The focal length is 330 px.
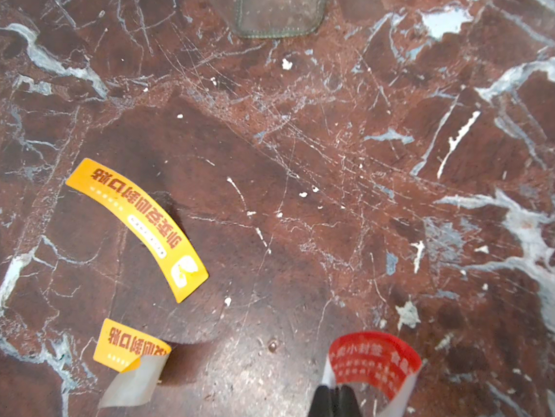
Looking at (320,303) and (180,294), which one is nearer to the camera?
(320,303)

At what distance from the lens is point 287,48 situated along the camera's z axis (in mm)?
174

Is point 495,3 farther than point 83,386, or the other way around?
point 83,386

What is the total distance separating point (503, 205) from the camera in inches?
4.68

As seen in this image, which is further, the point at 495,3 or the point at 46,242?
the point at 46,242

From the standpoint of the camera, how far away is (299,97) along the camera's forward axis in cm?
16.5

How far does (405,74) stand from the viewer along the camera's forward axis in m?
0.145

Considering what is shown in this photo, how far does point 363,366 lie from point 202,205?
0.110 meters

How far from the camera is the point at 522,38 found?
0.127m

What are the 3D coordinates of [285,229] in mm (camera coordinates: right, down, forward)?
(5, 9, 155)

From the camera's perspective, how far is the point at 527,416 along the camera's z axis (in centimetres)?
10.4

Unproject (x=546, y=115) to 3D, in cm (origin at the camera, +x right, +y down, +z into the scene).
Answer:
(11.0, -3.6, 11.8)

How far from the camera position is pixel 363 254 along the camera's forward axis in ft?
0.454

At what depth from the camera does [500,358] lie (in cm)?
11.1

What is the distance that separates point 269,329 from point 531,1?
17.9cm

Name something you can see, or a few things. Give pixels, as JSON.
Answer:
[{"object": "curled red label", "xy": [372, 359]}]

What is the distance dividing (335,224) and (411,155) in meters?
0.045

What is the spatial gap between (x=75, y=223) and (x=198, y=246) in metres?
0.082
